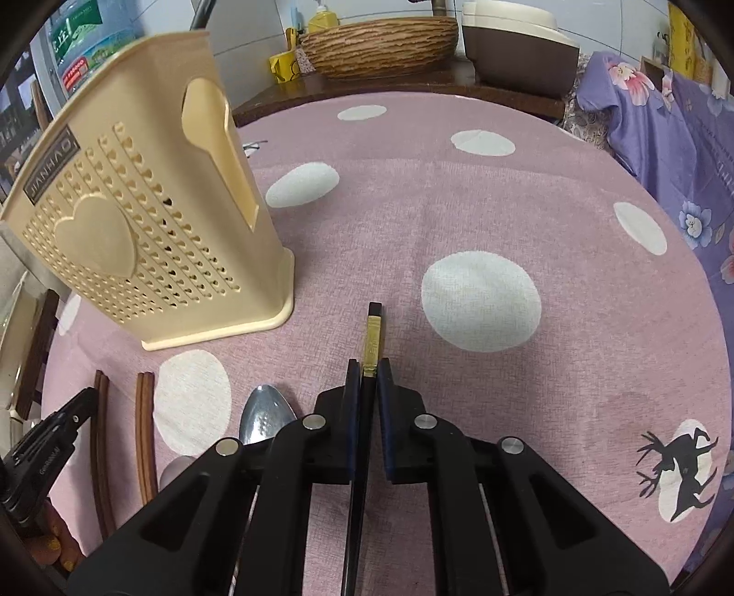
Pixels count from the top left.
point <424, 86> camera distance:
40.9 centimeters
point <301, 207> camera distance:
21.9 centimeters
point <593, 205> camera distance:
17.5 centimeters
